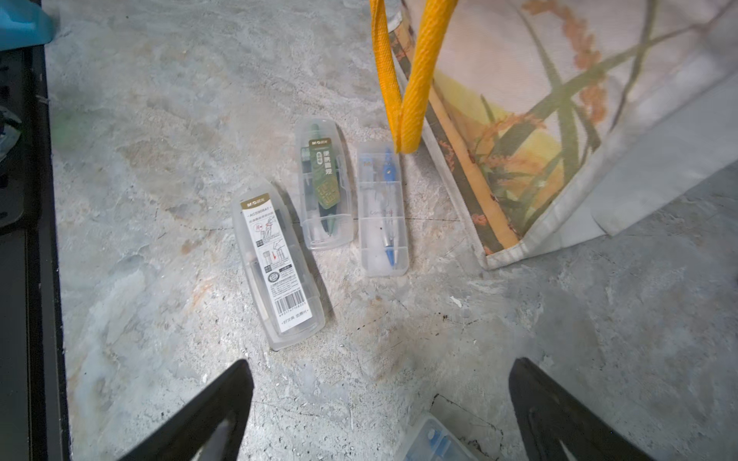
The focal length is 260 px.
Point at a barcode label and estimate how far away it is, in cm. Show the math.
Pixel: (293, 300)
Opposite edges: (277, 308), (302, 296)
Apparent span = √((302 - 277)² + (308 - 296)²) = 28 px
Actual span ≈ 2.1 cm
Depth = focal length · actual span / apparent span = 260 · 2.1 / 28 = 19.5 cm
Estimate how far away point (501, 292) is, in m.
0.234
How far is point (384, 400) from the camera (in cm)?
19.7
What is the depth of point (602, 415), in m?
0.203
